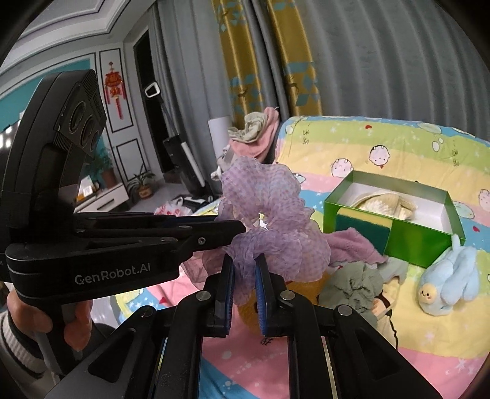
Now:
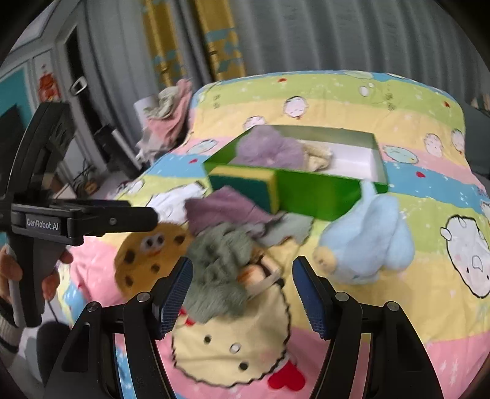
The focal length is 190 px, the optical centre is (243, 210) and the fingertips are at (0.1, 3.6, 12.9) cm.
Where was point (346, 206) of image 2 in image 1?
[433, 253]
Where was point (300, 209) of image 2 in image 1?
[398, 254]
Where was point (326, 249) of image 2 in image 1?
[431, 285]
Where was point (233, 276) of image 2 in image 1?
[371, 305]
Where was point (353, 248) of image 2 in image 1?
[448, 284]
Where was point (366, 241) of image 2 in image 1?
[456, 279]
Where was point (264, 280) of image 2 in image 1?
[385, 310]
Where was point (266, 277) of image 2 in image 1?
[386, 307]
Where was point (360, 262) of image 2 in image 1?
[450, 295]
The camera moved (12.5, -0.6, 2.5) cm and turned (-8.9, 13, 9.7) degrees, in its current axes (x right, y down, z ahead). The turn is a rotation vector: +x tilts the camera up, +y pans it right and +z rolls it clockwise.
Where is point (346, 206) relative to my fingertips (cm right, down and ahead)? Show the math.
Match in image 1: (433, 253)
Lens distortion: too large to triangulate
Estimated depth ≈ 21.2 cm
Right of the camera ≈ 12.9 cm
Down from the camera ≈ -0.5 cm
From the fingertips = (right, down, depth) − fingertips = (12.9, -0.5, 21.2) − (0.1, 3.6, 12.9) = (12.8, -4.1, 8.3) cm
Between the fingers? no
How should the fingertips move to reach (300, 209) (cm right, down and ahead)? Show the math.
Match in image 1: (398, 254)
Lens distortion: too large to triangulate
Estimated depth ≈ 25.5 cm
Right of the camera ≈ 8.0 cm
Down from the camera ≈ -0.2 cm
From the fingertips = (right, down, depth) − fingertips = (8.0, -0.2, 25.5) − (0.1, 3.6, 12.9) = (7.9, -3.8, 12.6) cm
Between the fingers? no
